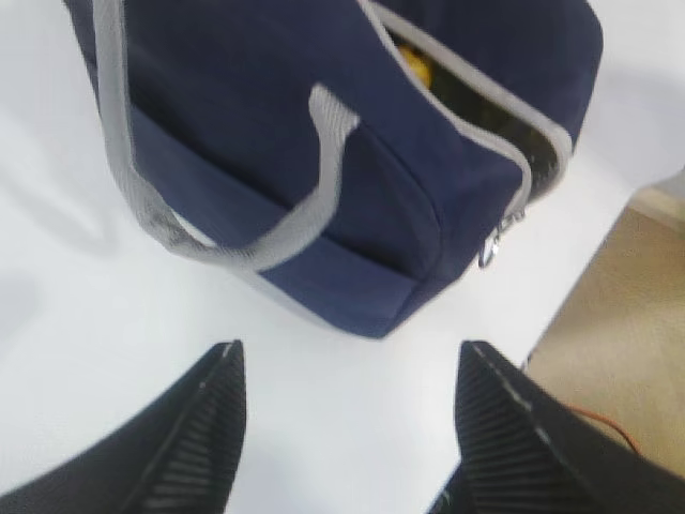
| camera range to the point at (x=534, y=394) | 9.1 centimetres |
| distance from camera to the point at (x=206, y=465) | 9.1 centimetres |
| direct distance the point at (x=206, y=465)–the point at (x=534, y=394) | 5.8 centimetres |
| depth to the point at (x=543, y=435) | 7.9 centimetres |
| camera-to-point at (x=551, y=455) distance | 7.4 centimetres |
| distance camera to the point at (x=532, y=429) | 8.0 centimetres |
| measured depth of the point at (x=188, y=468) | 8.2 centimetres |
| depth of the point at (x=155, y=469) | 7.0 centimetres |
